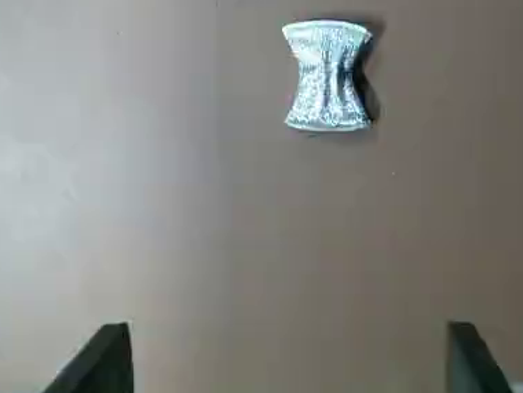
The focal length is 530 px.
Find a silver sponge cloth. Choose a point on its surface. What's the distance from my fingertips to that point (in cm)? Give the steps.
Where the fingertips would meet: pixel (293, 328), depth: about 15.6 cm
Silver sponge cloth: pixel (325, 46), depth: about 57.1 cm
Forward = object depth - fingertip depth = 57.1 - 15.6 = 41.5 cm
Right of the fingertips: about 1.2 cm
Down from the fingertips: about -15.6 cm
Straight-line distance = sqrt(forward^2 + right^2 + down^2) = sqrt(41.5^2 + 1.2^2 + (-15.6)^2) = 44.4 cm
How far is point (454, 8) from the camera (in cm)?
58.1
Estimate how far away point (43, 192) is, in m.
0.63
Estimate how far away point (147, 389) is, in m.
0.68
